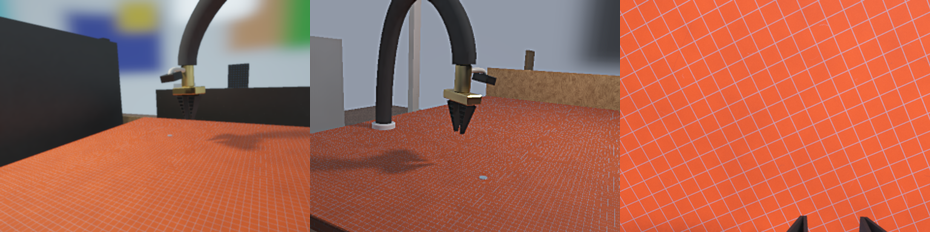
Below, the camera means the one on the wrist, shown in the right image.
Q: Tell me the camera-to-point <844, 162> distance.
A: 22.9 centimeters.
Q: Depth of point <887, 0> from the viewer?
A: 20.1 centimeters.
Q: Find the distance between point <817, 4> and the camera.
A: 20.7 centimeters.
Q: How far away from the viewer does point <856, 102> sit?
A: 21.8 centimeters.
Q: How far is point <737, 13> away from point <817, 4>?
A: 5.4 centimeters.
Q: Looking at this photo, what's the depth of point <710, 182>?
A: 24.5 centimeters.
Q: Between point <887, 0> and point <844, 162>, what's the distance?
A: 11.4 centimeters.
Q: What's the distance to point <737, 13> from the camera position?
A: 21.5 centimeters.
